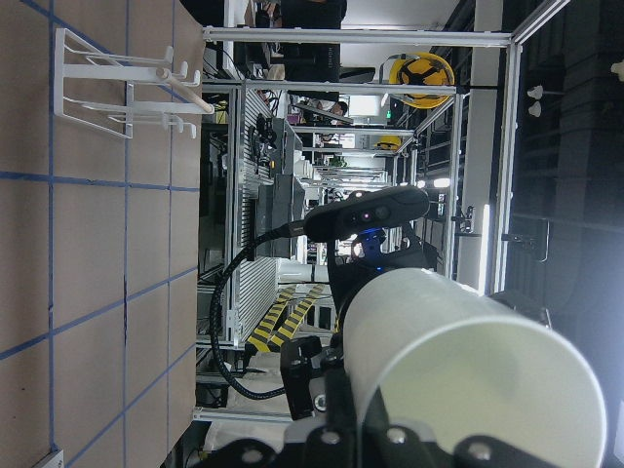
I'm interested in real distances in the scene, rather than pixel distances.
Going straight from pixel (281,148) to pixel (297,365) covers 7.8 ft.
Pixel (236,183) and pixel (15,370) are 4.6 ft apart.
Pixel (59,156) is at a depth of 2.3 ft.
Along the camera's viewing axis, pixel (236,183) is 6.4 ft out.
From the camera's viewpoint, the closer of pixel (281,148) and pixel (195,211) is pixel (195,211).
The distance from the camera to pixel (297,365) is 0.7 ft.
